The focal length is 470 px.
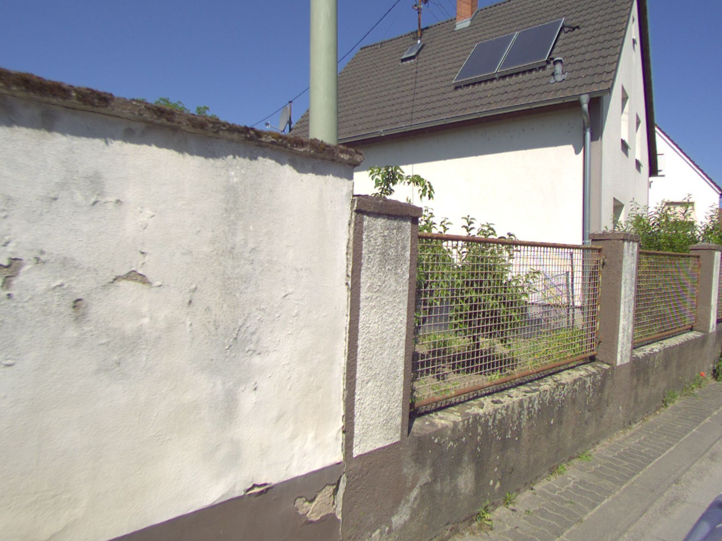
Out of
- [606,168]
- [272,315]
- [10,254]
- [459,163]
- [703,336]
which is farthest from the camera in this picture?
[272,315]

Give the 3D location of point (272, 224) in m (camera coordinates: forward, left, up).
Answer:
(1.76, 0.33, 0.17)

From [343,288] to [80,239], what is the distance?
493 centimetres

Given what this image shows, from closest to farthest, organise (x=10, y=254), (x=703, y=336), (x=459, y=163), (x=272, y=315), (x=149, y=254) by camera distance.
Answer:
(x=10, y=254) → (x=149, y=254) → (x=703, y=336) → (x=459, y=163) → (x=272, y=315)

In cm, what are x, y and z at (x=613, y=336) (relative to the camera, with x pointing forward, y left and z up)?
(797, -431, -107)

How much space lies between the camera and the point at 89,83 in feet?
3.92

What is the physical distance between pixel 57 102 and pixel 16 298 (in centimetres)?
51

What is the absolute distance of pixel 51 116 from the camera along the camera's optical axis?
4.18ft

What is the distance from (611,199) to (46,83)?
419 inches

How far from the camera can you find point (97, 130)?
50.5 inches

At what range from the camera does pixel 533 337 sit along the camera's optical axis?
9353mm

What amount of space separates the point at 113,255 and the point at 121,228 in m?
0.14

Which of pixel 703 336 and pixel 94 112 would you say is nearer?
pixel 94 112

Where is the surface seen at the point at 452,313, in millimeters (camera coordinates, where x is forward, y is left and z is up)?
(6511, -1282, -579)

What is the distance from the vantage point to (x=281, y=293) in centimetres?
1148

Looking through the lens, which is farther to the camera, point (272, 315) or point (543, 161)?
point (272, 315)

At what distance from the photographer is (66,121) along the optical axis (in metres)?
1.32

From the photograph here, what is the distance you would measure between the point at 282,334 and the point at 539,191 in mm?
6269

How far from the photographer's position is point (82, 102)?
1.26 meters

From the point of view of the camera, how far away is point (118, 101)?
49.4 inches

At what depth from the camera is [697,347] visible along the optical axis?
551 cm

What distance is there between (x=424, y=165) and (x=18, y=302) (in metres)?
10.7
